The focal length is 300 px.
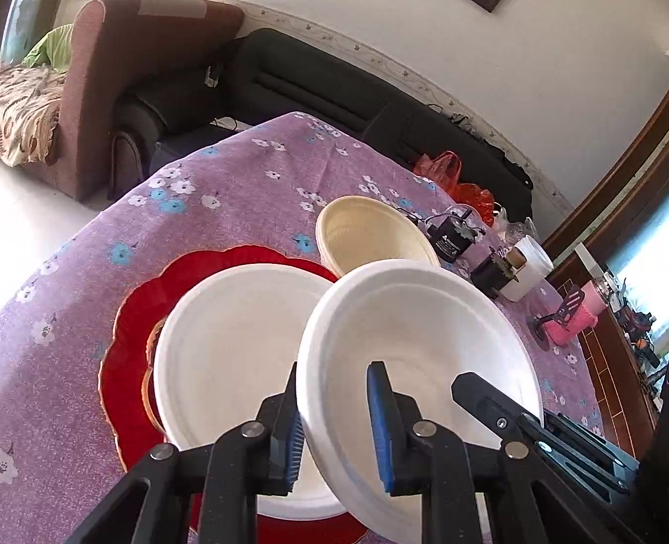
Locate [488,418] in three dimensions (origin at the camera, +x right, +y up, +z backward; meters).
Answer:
(0.076, -0.071, -0.122)

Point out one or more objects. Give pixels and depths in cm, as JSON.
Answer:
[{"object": "white plate", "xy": [227, 348], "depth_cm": 15.2}, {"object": "red plate", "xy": [139, 314], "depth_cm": 14.8}]

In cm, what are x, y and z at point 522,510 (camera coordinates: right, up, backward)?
(4.2, -5.2, -4.2)

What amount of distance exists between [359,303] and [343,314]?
0.012m

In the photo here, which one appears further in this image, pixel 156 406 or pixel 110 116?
pixel 110 116

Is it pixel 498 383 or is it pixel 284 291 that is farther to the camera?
pixel 284 291

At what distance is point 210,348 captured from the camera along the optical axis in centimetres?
14.4

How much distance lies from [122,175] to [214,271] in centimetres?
128.1

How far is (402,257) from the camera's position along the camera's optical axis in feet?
1.155

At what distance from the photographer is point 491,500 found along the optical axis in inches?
2.26

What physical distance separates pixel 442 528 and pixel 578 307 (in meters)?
0.603

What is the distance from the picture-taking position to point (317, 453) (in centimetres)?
8.1

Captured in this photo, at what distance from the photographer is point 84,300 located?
0.517 ft

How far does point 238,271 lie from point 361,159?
489 mm

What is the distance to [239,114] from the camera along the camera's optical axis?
128.0 centimetres

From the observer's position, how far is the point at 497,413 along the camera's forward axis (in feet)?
0.390

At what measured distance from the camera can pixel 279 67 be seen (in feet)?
3.983

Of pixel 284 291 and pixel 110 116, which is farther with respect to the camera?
pixel 110 116
